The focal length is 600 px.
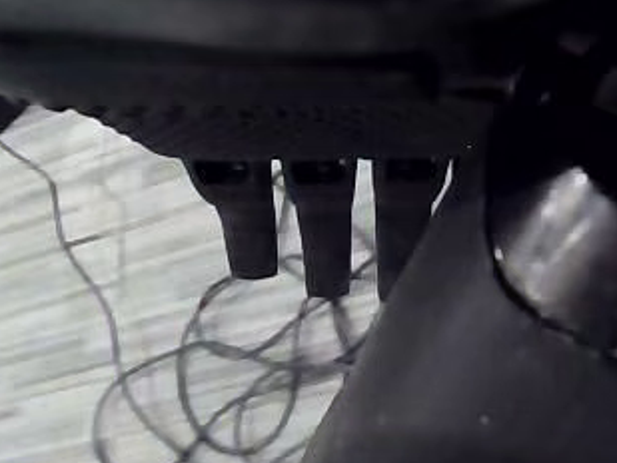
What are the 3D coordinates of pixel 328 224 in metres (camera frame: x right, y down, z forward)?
(0.005, -0.001, 0.142)

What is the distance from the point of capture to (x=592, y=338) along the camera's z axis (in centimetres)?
5.4

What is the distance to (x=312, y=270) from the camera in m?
0.16

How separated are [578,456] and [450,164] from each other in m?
0.04

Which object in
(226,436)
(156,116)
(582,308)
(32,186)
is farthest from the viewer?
(32,186)

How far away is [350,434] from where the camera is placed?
77 mm

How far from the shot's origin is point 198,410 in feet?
2.23

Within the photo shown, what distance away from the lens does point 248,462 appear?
2.067 feet

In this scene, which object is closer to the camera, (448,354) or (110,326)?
(448,354)

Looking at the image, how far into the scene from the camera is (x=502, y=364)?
0.200 ft

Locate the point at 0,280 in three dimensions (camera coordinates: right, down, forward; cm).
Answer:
(-41.1, 7.1, 88.2)

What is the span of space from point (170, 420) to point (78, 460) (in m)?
0.12

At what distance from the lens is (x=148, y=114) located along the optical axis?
0.07 m

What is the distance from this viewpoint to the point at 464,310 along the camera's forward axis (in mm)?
62

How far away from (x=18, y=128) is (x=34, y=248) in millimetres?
213

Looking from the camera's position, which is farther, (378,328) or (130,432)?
(130,432)

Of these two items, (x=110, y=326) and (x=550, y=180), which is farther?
(x=110, y=326)

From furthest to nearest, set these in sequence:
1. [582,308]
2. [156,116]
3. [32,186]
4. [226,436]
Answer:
[32,186] → [226,436] → [156,116] → [582,308]

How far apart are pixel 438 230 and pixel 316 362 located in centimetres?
59.3

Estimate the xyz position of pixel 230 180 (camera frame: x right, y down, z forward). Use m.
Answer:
(-0.015, -0.010, 0.124)

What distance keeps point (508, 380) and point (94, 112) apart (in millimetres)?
56

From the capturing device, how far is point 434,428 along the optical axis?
67 mm

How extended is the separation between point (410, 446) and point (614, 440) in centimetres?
2.3
